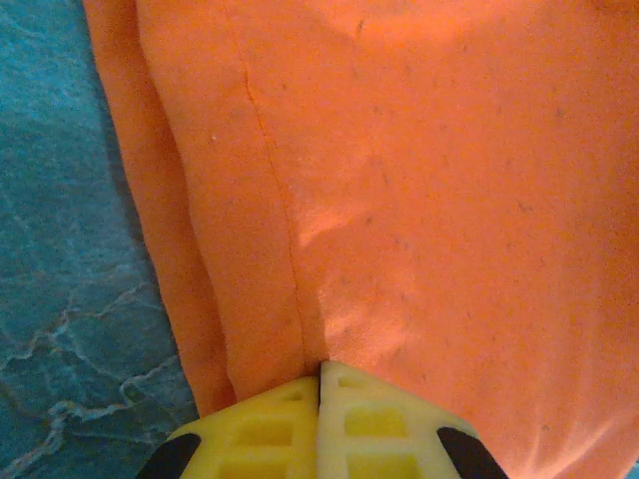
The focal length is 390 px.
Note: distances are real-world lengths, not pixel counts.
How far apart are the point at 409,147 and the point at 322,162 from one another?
2.9 cm

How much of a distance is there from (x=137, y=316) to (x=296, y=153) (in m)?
0.049

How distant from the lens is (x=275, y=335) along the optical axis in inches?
3.44

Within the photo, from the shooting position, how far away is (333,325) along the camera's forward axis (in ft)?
0.314

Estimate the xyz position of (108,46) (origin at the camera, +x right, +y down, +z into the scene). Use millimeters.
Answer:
(-38, -36, 71)

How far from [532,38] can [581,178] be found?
56 mm

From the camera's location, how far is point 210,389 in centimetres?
8.7

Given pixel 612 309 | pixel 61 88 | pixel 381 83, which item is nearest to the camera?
pixel 61 88

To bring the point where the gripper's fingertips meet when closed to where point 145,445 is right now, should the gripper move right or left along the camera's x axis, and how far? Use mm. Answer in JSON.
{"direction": "left", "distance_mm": 37}

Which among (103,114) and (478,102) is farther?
(478,102)

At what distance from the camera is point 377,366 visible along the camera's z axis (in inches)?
4.08

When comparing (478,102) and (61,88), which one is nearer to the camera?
(61,88)

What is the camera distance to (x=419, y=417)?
6.7 centimetres

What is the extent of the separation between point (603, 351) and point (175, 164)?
0.175m

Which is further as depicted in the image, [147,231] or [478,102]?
[478,102]

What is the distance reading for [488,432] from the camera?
0.415 feet

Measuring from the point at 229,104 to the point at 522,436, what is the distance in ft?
0.467

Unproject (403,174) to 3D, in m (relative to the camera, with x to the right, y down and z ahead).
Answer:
(0.025, -0.018, 0.109)

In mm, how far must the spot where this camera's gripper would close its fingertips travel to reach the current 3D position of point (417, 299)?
38

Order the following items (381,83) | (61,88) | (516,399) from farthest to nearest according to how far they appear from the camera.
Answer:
1. (516,399)
2. (381,83)
3. (61,88)

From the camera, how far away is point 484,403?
0.126 m

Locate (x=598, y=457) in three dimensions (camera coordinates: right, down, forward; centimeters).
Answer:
(11.6, 8.9, 15.9)

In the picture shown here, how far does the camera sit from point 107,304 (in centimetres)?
7.6

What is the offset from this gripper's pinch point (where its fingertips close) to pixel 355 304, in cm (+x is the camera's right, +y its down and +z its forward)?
(0.9, -1.8, 0.6)

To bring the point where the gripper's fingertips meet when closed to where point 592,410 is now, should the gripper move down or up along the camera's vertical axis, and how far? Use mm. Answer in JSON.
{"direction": "down", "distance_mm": 33}

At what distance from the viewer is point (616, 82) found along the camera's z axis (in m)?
0.153

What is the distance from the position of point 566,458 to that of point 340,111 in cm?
15.6
